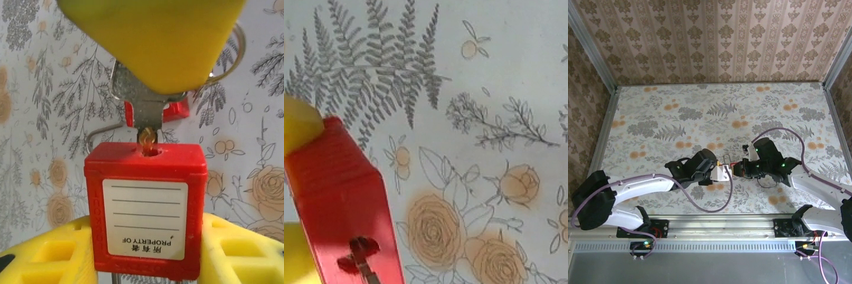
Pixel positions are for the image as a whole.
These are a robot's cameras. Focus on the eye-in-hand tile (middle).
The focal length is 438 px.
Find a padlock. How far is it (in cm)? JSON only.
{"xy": [347, 198], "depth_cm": 9.8}
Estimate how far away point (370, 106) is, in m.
0.253
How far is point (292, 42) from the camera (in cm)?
31.1
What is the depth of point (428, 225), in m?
0.227
